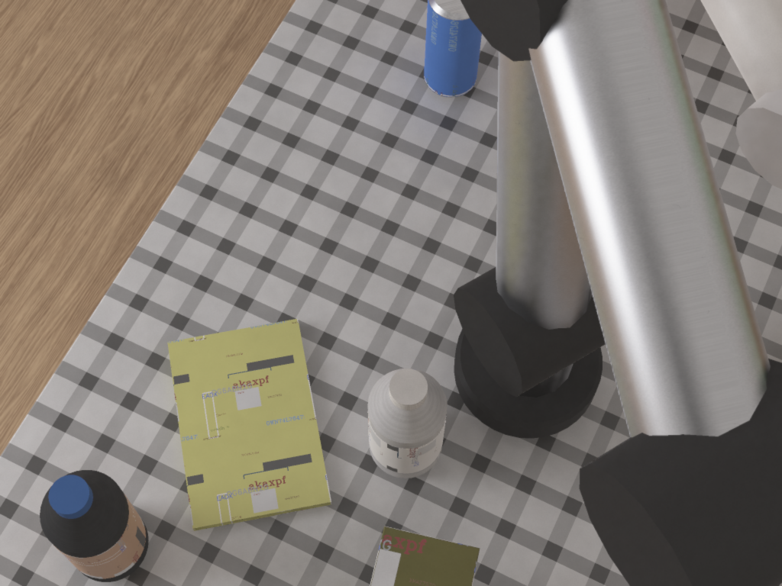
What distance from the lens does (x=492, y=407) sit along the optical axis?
108.6cm

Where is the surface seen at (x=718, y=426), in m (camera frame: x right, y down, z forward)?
(0.155, 0.063, 0.595)

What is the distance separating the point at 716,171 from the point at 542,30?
63.3cm

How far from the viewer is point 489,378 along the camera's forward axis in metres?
1.097

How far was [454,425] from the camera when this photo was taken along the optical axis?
1.116 meters

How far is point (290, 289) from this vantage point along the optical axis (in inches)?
46.08

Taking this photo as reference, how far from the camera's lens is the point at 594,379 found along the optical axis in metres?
1.097

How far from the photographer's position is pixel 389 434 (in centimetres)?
100.6

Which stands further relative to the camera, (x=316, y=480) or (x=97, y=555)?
(x=316, y=480)

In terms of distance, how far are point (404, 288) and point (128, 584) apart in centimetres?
36.0

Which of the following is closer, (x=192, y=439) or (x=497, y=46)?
(x=497, y=46)

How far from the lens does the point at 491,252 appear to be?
1.188 meters

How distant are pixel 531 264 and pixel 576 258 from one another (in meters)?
0.031

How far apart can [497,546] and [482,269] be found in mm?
262

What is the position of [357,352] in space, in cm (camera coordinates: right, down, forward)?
(-3.1, 5.4, 114.4)

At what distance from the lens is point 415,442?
1007 millimetres

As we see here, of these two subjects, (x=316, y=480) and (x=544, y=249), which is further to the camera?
(x=316, y=480)
